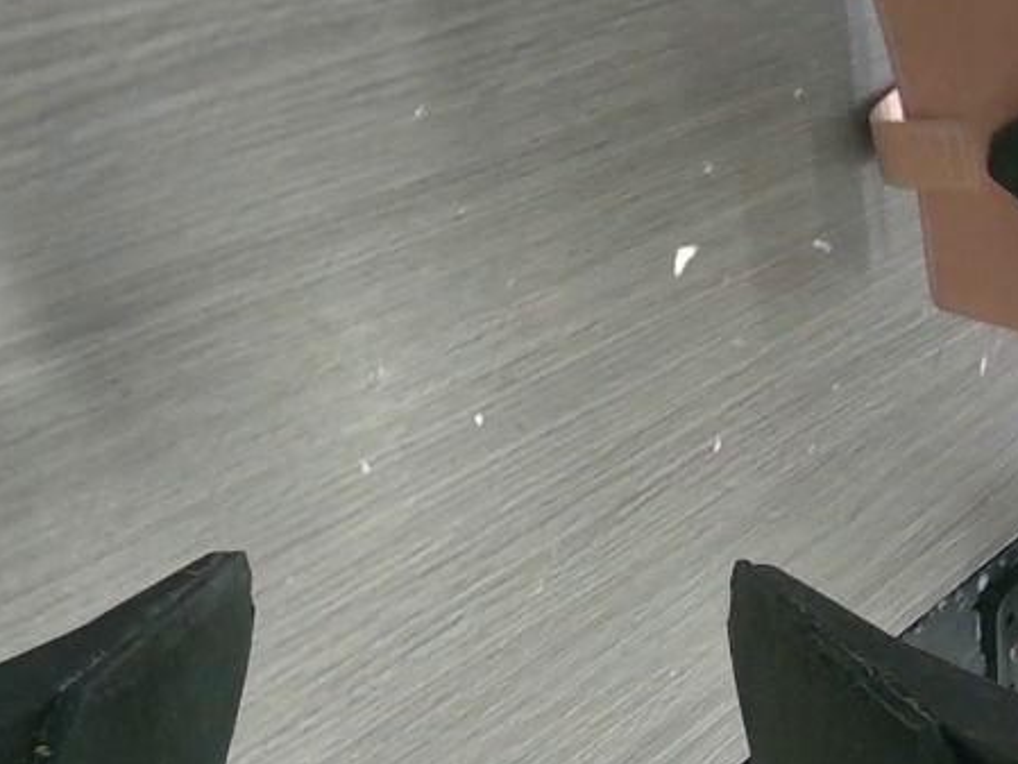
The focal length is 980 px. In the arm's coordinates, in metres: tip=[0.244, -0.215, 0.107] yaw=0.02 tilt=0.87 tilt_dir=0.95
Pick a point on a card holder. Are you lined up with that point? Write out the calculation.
Card holder: pixel (994, 98)
Going straight down, the gripper lands at: (248, 459)
Error right in the picture ~ 0.186 m
Error up in the picture ~ 0.087 m
Picture right, in the arm's axes = (cos(yaw), sin(yaw)) = (cos(0.02), sin(0.02)) = (1.000, 0.020)
Picture up, in the arm's axes = (-sin(yaw), cos(yaw)) = (-0.020, 1.000)
Move = error right * picture right + error up * picture up = 0.186 * (1.000, 0.020) + 0.087 * (-0.020, 1.000) = (0.184, 0.091) m
New position = tip + move = (0.244, -0.215) + (0.184, 0.091) = (0.428, -0.124) m
Length of the move = sqrt(0.184**2 + 0.091**2) = 0.205 m
Lined up (within 0.02 m)? 0.205 >= 0.02, so no
